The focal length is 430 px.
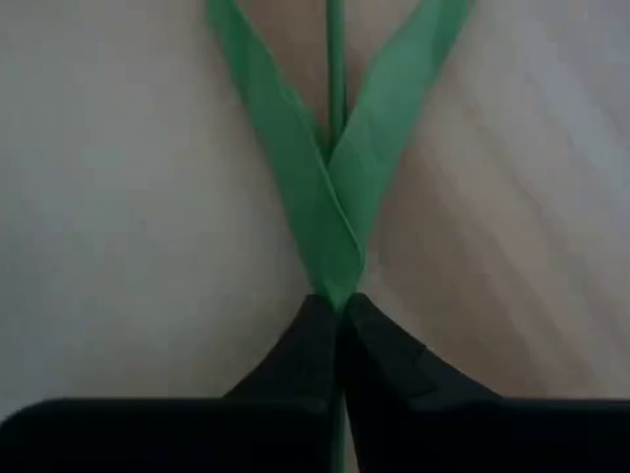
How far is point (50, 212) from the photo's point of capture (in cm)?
11.1

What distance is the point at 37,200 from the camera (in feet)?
0.365

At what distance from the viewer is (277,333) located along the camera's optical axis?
0.367ft

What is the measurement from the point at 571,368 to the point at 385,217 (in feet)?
0.214

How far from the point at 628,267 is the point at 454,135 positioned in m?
0.062

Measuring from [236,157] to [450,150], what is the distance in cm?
6.2

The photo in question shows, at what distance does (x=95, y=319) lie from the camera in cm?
10.8

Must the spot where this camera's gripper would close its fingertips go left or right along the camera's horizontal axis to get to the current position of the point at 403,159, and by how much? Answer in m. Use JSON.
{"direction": "right", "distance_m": 0.019}

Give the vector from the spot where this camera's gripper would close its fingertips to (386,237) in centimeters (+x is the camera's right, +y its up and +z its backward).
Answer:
(1.4, 1.9, -1.0)

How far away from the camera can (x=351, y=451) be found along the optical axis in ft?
0.353

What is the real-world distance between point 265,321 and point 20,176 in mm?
78

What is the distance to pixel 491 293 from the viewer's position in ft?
0.391

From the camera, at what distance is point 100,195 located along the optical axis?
113mm

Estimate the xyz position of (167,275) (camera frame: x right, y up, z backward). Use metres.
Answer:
(-0.039, -0.010, -0.112)

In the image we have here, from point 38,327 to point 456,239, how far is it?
11.4 cm

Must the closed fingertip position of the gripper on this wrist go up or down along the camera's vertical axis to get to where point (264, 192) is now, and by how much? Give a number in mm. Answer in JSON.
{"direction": "up", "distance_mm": 31}

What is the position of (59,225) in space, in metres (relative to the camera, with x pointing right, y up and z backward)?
(-0.069, 0.003, -0.111)

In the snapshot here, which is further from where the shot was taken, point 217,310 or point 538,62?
point 538,62

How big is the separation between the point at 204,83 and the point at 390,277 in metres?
0.076

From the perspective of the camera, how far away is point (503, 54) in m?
0.133

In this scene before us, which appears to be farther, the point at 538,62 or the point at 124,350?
the point at 538,62

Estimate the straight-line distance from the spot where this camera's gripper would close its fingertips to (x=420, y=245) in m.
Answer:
0.030

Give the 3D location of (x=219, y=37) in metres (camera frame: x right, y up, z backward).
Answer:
(-0.027, 0.057, -0.121)

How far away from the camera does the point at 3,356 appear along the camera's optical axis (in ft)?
0.341
